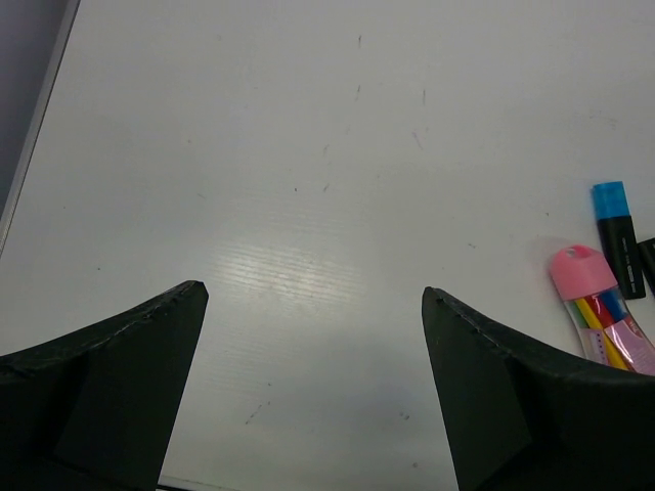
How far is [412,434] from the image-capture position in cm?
33.6

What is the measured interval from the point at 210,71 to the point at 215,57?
0.051ft

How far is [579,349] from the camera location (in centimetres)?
34.5

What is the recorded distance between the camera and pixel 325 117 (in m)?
0.389

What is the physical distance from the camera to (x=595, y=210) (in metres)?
0.366

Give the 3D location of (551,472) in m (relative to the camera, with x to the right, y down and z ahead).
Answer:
(0.039, 0.039, 0.070)

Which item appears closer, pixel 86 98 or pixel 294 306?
pixel 294 306

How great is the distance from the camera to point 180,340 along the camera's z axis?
0.127 meters

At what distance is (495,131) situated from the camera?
1.255ft

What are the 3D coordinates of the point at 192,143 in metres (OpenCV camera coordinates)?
(-0.130, -0.102, 0.386)

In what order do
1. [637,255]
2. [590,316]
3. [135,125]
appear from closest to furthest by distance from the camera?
[590,316]
[637,255]
[135,125]

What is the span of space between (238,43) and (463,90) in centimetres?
22.9

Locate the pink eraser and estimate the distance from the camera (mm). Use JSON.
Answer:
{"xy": [582, 273], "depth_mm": 320}

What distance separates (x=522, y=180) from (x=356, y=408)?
256 mm

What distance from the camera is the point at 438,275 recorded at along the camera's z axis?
359 millimetres

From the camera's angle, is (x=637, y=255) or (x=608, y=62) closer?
(x=637, y=255)

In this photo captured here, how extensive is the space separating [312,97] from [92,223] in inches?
9.49

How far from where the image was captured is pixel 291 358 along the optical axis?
0.348 meters
